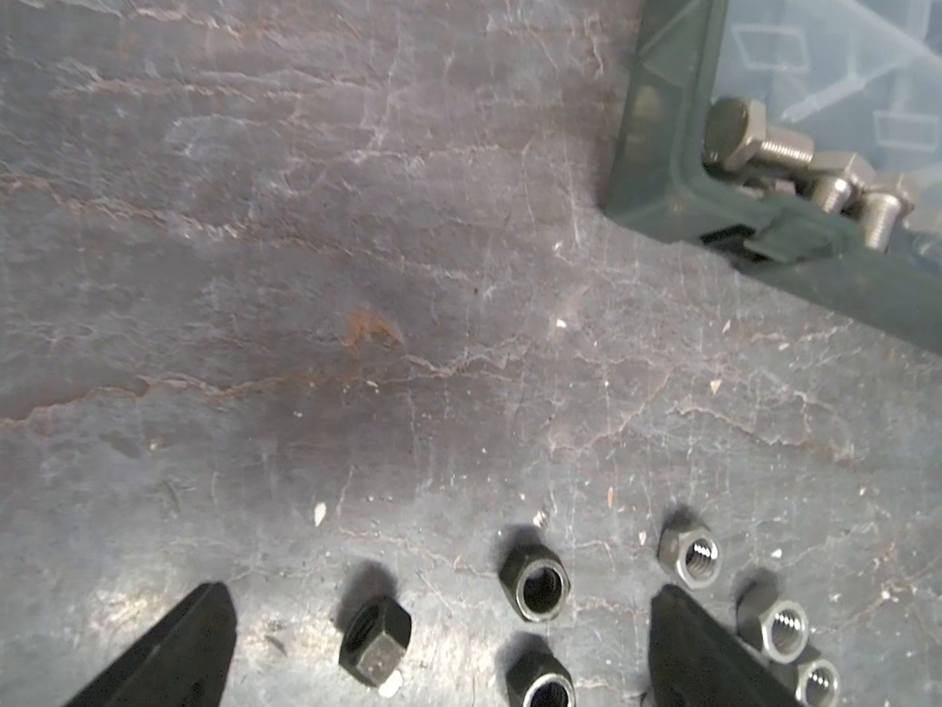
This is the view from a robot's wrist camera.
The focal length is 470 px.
If the arms must not cross, with one working from the image's left and the other from its right, which object goes to the left arm, the black nut at x=378, y=635 or the silver screw at x=744, y=143? Answer in JSON. Answer: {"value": "the black nut"}
If something is placed just left of the black nut at x=378, y=635 in the picture, is it on the side of the black nut at x=378, y=635 that faces the silver nut at x=688, y=548? Answer in JSON. Answer: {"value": "no"}
